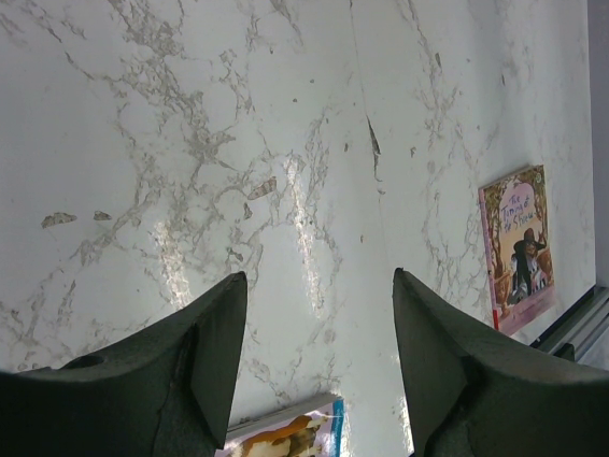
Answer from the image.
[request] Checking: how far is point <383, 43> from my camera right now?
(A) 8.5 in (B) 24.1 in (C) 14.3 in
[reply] C
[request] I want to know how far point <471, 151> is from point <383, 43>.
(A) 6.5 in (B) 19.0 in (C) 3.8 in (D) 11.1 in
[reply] A
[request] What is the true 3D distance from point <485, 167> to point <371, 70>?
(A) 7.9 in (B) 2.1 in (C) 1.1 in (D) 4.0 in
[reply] A
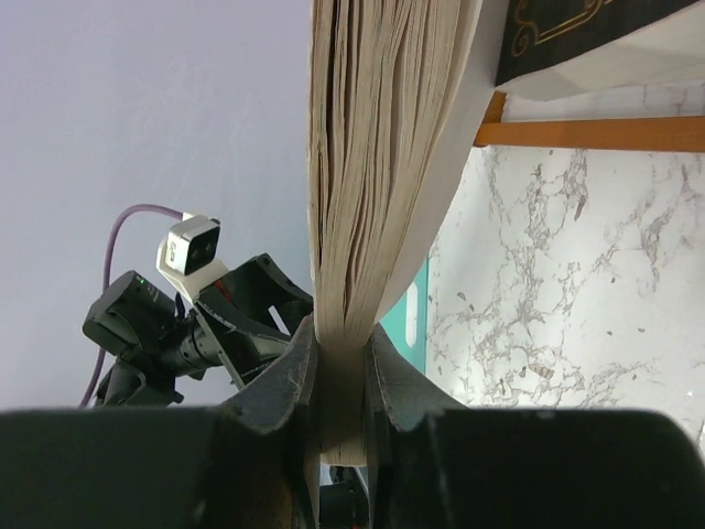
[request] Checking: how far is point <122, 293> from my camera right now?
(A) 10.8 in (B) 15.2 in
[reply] B
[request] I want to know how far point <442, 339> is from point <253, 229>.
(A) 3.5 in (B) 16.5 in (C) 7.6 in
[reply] B
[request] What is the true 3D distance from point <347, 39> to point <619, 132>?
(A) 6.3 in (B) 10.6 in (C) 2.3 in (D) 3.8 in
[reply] B
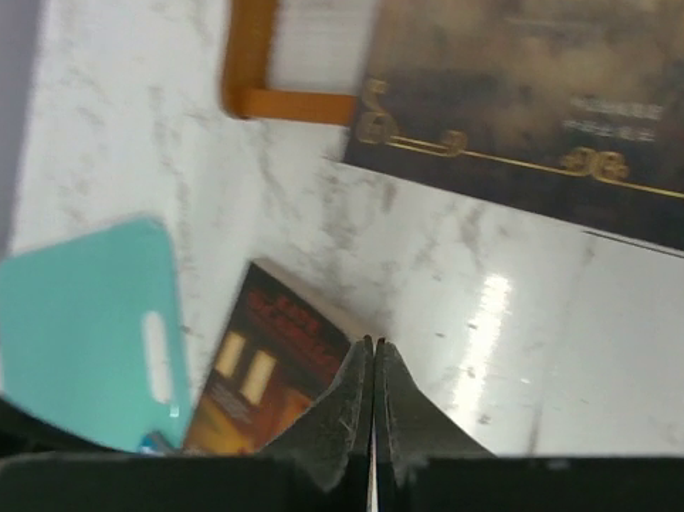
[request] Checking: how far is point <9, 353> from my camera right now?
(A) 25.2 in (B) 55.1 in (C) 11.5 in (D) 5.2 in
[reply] A
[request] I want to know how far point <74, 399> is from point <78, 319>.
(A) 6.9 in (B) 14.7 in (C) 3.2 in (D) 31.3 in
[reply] C
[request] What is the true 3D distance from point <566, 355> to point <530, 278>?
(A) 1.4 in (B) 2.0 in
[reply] B
